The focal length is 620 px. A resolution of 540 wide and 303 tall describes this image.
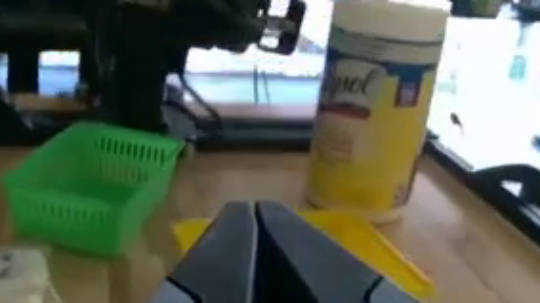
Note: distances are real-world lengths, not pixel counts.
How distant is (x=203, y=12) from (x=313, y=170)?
0.196 m

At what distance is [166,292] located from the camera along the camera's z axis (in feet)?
0.233

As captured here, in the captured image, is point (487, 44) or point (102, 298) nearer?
point (102, 298)

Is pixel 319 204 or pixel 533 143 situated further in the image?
pixel 533 143

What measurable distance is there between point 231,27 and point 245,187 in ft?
0.600

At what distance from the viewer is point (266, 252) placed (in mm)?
88

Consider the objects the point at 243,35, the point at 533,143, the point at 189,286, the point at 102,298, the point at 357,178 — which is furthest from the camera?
the point at 533,143

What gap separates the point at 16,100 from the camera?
0.782 m

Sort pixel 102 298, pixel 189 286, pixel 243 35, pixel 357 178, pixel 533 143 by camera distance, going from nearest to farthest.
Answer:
pixel 189 286
pixel 102 298
pixel 243 35
pixel 357 178
pixel 533 143

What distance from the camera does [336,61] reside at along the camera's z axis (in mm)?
573

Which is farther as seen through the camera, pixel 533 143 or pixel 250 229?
pixel 533 143

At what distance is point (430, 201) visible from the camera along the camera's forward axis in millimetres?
676

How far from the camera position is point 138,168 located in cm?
59.0

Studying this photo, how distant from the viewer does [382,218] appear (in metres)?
0.610

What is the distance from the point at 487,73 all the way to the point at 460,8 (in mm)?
1359

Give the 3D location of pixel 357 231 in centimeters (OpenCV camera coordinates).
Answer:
(6.5, 6.0, 48.7)

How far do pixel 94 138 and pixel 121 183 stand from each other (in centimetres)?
5.2

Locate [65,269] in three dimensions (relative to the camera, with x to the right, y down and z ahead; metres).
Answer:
(-0.158, 0.091, 0.468)

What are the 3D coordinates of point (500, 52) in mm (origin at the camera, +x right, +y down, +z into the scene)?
(1300, -570, 3661)

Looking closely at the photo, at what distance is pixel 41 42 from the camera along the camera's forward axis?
0.947m

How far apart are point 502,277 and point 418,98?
168 mm

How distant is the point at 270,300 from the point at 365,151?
19.64 inches

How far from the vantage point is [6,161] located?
62.6cm
